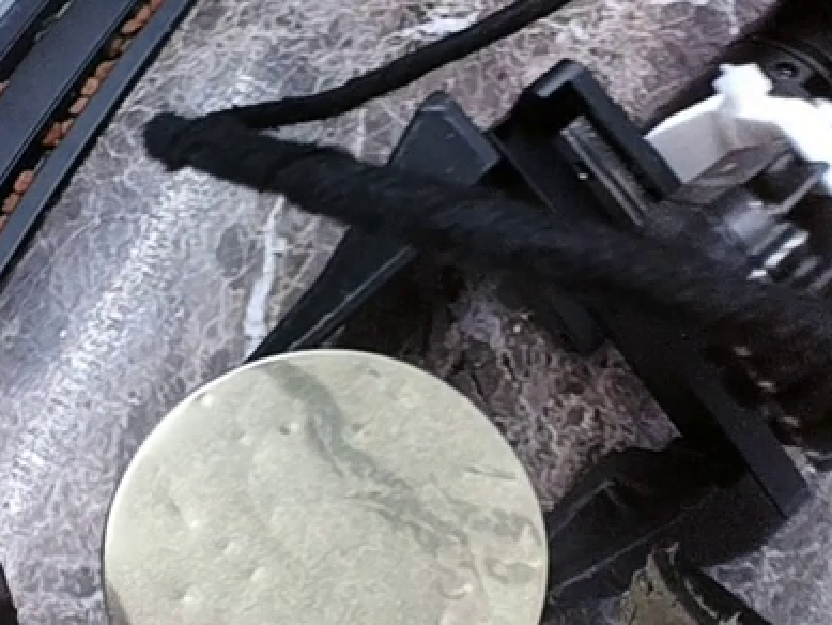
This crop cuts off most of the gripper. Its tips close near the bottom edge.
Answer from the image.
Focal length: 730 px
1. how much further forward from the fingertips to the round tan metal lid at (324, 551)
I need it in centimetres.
About 2.3 cm
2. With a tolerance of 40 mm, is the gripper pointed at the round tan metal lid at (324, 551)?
Yes
